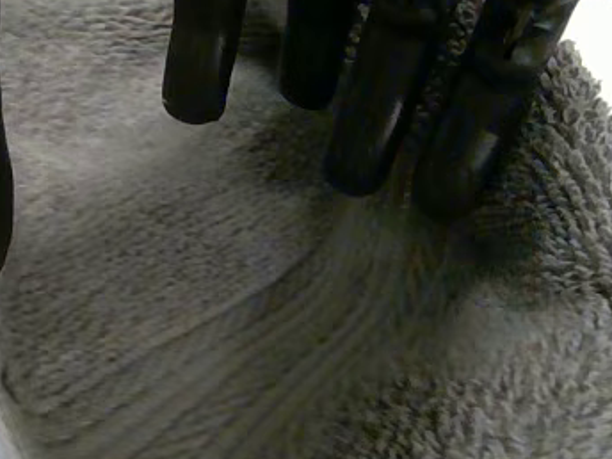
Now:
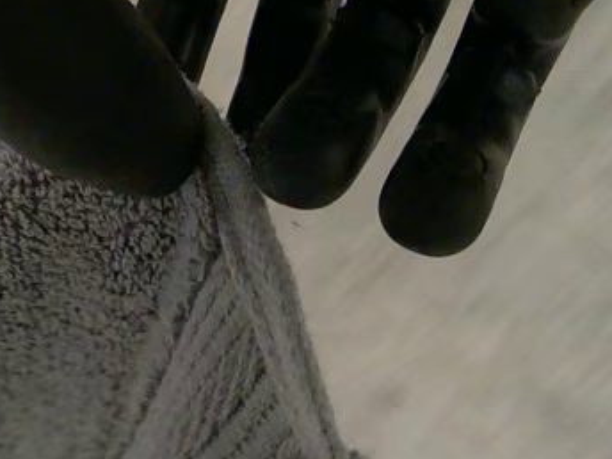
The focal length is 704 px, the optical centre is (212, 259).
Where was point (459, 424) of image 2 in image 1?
out of view
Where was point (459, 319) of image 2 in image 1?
out of view
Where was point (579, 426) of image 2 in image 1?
out of view
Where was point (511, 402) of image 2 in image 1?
out of view
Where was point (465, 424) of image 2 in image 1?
out of view
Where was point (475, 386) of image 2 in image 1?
out of view
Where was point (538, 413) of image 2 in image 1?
out of view
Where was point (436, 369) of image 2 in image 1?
out of view
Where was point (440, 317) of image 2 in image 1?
out of view
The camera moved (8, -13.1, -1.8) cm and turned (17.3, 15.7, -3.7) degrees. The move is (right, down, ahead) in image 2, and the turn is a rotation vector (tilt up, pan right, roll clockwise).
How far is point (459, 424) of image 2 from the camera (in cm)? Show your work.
Match in image 1: out of view, so can't triangulate
Estimated depth ~ 64.5 cm
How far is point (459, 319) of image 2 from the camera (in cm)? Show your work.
Match in image 1: out of view, so can't triangulate
Estimated depth ~ 63.9 cm
